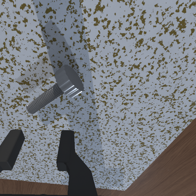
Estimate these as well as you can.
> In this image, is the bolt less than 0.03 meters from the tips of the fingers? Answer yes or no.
No.
